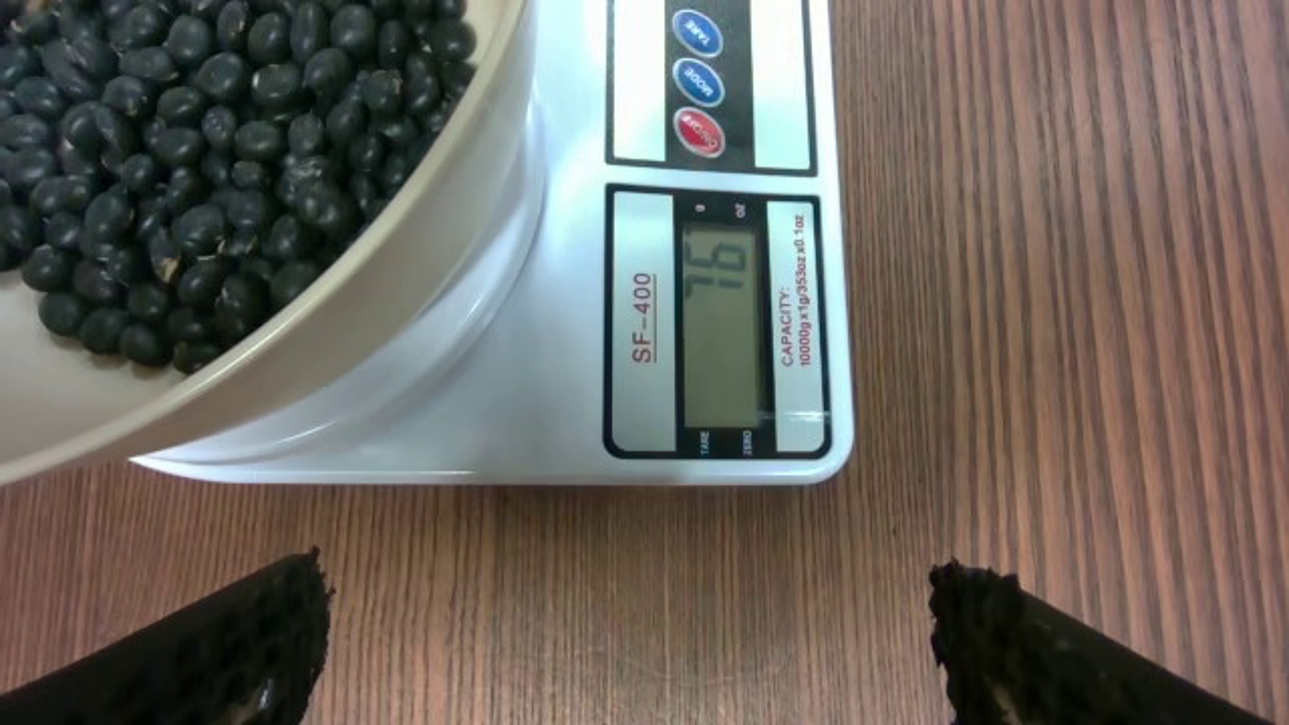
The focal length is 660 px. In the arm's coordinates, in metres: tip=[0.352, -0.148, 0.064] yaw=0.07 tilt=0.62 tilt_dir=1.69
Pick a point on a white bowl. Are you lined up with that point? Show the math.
White bowl: at (91, 409)
Going straight down, the gripper lands at: (651, 540)
Gap right in the picture ≈ -0.109 m
Gap up in the picture ≈ 0.029 m
Picture right, in the arm's axes = (cos(yaw), sin(yaw)) = (cos(0.07), sin(0.07)) = (0.998, 0.070)
Picture up, in the arm's axes = (-sin(yaw), cos(yaw)) = (-0.070, 0.998)
Move = gap right × picture right + gap up × picture up = -0.109 × (0.998, 0.070) + 0.029 × (-0.070, 0.998) = (-0.111, 0.021) m
New position = tip + move = (0.352, -0.148) + (-0.111, 0.021) = (0.241, -0.127) m
Length of the move = √((-0.111)² + 0.021²) = 0.113 m
Lined up (within 0.02 m)? 0.113 ≥ 0.02, so no
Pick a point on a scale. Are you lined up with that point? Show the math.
Scale: at (625, 355)
Going straight down, the gripper lands at: (651, 540)
Gap right in the picture ≈ -0.007 m
Gap up in the picture ≈ 0.045 m
Picture right, in the arm's axes = (cos(yaw), sin(yaw)) = (cos(0.07), sin(0.07)) = (0.998, 0.070)
Picture up, in the arm's axes = (-sin(yaw), cos(yaw)) = (-0.070, 0.998)
Move = gap right × picture right + gap up × picture up = -0.007 × (0.998, 0.070) + 0.045 × (-0.070, 0.998) = (-0.010, 0.044) m
New position = tip + move = (0.352, -0.148) + (-0.010, 0.044) = (0.342, -0.104) m
Length of the move = √((-0.010)² + 0.044²) = 0.045 m
Lined up (within 0.02 m)? 0.045 ≥ 0.02, so no
